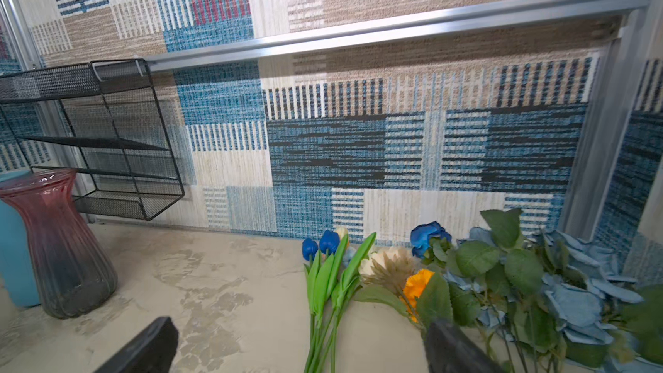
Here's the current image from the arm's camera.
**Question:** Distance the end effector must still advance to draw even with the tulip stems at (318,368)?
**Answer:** approx. 121 millimetres

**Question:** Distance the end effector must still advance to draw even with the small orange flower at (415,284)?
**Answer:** approx. 210 millimetres

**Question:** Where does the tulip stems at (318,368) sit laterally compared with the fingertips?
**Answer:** right: 23 millimetres

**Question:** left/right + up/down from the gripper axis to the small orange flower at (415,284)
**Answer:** right: 167 millimetres and down: 197 millimetres

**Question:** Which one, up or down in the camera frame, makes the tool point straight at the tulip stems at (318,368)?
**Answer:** down

